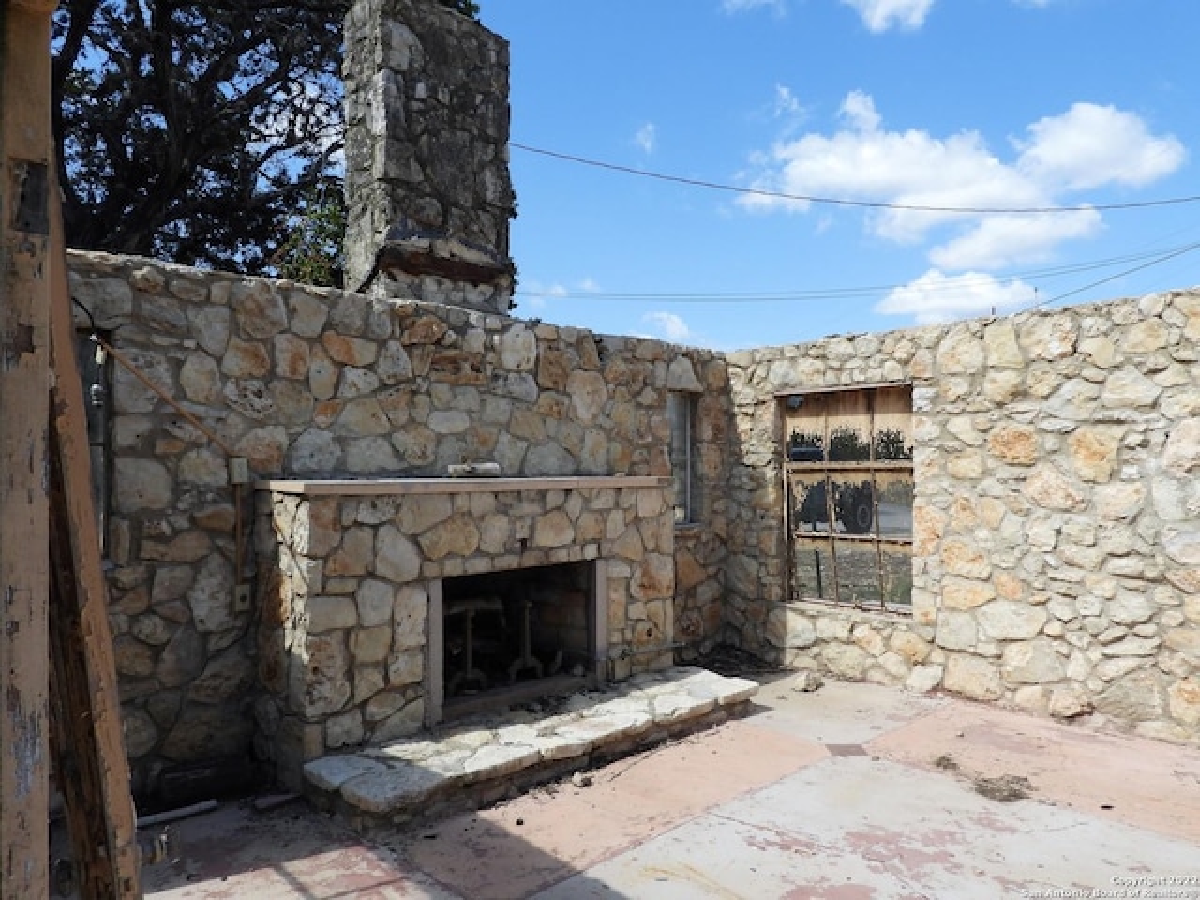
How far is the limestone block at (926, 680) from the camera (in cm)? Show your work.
Endpoints: (906, 679), (942, 678)
True size: about 26.8 cm
Size in pixels = sqrt((942 - 906)^2 + (679 - 678)^2) = 36 px
Focal length: about 790 px
Distance = focal length * true size / size in pixels = 790 * 26.8 / 36 = 588.1 cm
